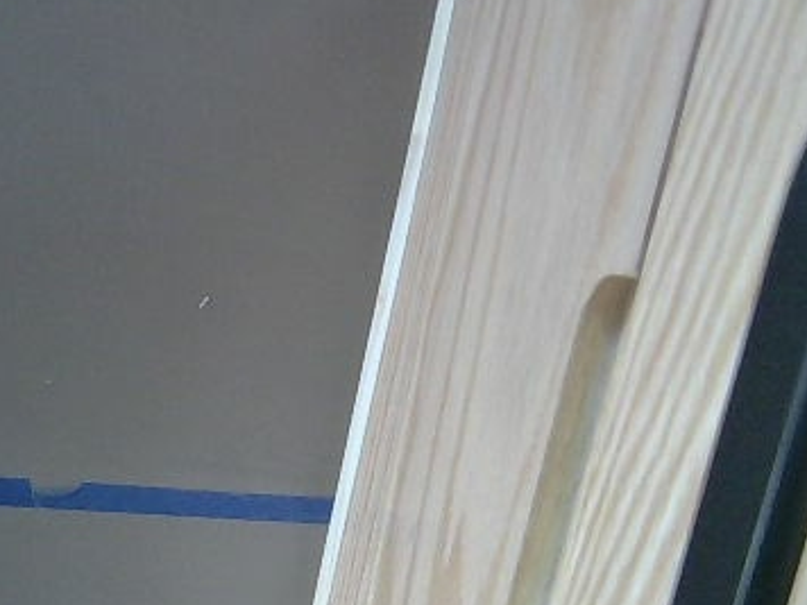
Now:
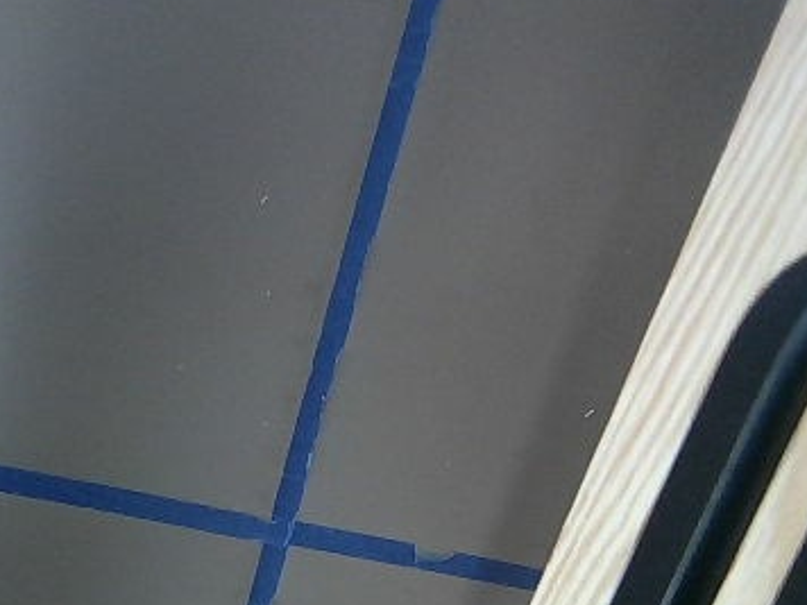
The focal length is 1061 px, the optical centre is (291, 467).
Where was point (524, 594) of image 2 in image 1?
[169, 520]
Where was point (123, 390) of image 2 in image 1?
out of view
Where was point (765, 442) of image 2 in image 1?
moved
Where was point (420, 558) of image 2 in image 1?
[38, 495]
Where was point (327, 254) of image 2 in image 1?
out of view
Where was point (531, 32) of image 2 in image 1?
out of view
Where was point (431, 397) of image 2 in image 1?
[5, 306]
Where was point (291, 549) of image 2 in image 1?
out of view
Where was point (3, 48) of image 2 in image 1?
out of view
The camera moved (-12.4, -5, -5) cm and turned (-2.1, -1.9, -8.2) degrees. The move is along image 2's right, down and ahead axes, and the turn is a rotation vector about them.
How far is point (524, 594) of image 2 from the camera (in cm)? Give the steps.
In image 1: (169, 520)
Lens distortion: small
Corrected for the turn = (169, 520) rotated by (2.1, 1.9, 8.2) degrees = (201, 466)
Parallax in x = 201 - 524 = -323 px
Pixels from centre = 201 - 291 = -90 px
Depth = (focal length * move right - pixels from centre * move ahead) / parallax = (1061 * (-12.4) - (-90) * (-5)) / (-323) = (-13156.4 - 450) / (-323) = -13606.4 / (-323) = 42.1 cm
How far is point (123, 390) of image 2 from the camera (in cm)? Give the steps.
In image 1: out of view, so can't triangulate
Depth: about 37.4 cm
